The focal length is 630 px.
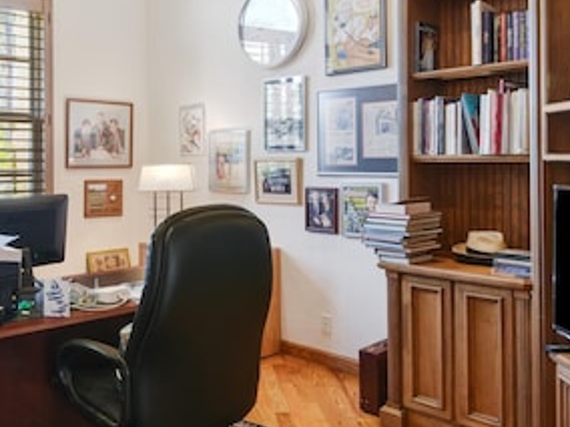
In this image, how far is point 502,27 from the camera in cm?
314

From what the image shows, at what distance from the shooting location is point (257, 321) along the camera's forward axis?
2.18 m

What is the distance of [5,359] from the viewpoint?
2.13m

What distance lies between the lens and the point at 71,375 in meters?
2.19

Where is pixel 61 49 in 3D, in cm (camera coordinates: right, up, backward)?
(-173, 128, -461)

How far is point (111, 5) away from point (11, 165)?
5.22ft

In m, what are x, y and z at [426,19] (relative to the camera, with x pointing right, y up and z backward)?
(0.71, 1.02, -3.42)

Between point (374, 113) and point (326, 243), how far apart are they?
89cm

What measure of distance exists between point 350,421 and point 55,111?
301cm

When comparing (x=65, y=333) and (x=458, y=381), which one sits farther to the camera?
(x=458, y=381)

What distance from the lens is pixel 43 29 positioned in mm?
4466

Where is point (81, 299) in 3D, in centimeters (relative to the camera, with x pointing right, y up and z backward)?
(-81, -35, -243)

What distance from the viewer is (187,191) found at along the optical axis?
15.6 feet

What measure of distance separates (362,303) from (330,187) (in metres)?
0.74

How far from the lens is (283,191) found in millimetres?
4401

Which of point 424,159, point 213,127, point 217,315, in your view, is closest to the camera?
point 217,315

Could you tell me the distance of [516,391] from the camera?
301 centimetres

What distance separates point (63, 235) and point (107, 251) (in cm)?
244

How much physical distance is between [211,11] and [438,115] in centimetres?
219

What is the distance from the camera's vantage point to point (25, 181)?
449 centimetres

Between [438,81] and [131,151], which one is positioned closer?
[438,81]

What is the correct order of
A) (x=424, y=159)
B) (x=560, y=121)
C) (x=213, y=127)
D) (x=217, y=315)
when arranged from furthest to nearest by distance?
(x=213, y=127) → (x=424, y=159) → (x=560, y=121) → (x=217, y=315)
